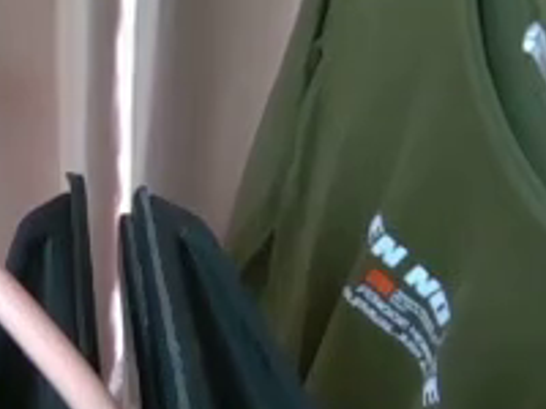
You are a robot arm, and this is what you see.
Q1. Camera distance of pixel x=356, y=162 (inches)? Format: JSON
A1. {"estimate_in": 21.8}

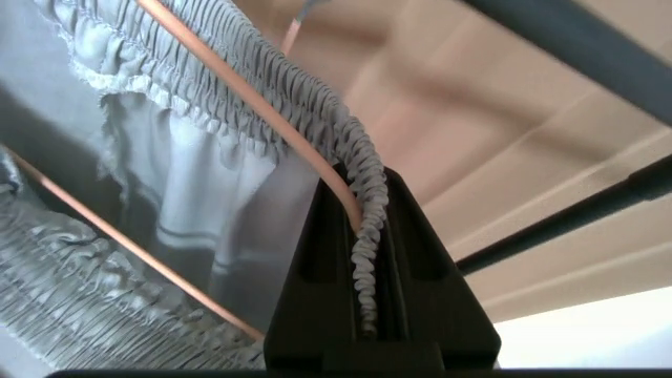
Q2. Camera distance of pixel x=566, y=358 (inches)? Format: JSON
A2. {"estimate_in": 40.2}

